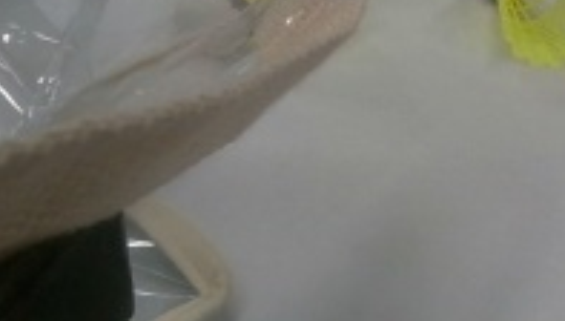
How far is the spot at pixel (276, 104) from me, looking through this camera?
25.0 centimeters.

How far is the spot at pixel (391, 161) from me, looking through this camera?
23.4 centimeters.

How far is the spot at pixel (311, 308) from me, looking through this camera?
18.4 centimeters.

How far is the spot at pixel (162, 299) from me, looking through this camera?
17.3 centimeters.

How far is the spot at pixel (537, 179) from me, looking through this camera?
23.6 centimeters.

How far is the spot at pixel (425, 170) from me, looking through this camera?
23.3 centimeters.

